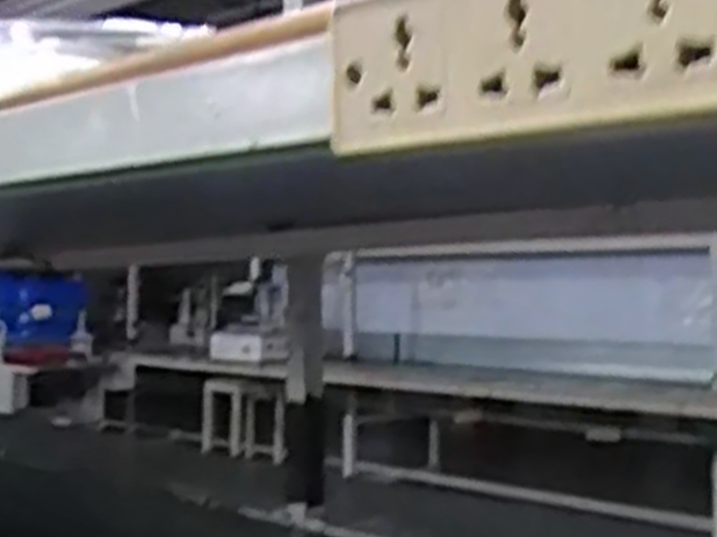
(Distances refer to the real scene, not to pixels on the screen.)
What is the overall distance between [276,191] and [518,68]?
138.1 cm

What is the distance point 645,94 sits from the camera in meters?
0.273

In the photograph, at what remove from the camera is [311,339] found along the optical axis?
1685 mm

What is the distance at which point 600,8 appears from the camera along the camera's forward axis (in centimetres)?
28.4

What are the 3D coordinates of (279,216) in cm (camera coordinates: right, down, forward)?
(-12.5, -8.3, 170.5)

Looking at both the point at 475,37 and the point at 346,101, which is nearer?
the point at 475,37

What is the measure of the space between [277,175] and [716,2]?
1406 millimetres

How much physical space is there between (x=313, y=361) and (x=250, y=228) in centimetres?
23.5

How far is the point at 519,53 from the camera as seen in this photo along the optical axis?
0.303 m

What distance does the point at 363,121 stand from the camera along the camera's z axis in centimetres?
35.0

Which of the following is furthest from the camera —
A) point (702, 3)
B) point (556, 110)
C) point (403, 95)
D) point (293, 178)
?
point (293, 178)

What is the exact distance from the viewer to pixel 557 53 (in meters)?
0.295

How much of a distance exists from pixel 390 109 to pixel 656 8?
0.323 feet

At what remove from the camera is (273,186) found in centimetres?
166.5

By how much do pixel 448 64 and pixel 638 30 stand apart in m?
0.067

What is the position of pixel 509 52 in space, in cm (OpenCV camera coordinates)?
(4.3, -6.2, 30.5)

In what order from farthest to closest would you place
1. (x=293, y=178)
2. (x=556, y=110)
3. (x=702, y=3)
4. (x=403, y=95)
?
(x=293, y=178)
(x=403, y=95)
(x=556, y=110)
(x=702, y=3)

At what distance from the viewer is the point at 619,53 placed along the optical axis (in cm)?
28.0

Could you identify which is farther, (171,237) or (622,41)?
(171,237)

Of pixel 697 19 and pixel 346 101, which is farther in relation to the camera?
pixel 346 101

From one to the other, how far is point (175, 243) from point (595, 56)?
1.544 meters

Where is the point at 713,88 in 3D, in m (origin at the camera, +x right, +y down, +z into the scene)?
(0.087, -0.044, 0.260)

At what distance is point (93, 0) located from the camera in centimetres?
243.2
